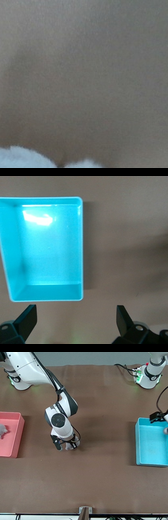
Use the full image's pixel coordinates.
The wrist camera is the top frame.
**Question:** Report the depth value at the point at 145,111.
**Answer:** 196 mm

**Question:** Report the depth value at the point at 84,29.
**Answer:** 187 mm

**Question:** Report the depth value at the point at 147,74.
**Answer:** 194 mm

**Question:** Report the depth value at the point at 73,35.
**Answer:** 187 mm

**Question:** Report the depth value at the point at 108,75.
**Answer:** 191 mm

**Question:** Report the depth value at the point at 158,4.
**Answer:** 192 mm

